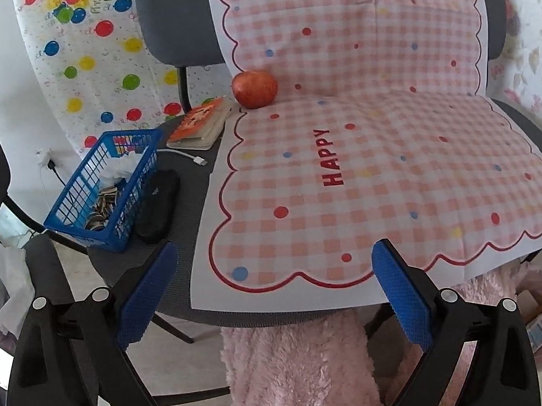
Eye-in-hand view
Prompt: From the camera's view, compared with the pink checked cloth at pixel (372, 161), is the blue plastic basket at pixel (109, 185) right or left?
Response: Left.

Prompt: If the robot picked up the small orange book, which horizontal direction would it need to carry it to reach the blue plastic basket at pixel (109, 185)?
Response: Left.

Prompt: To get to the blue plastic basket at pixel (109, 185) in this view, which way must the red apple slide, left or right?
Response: Left.

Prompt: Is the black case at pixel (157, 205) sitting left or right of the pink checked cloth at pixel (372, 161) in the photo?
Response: Left.

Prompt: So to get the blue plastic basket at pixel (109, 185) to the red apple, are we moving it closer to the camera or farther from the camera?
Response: Farther.

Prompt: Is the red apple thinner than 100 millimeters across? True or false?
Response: True.

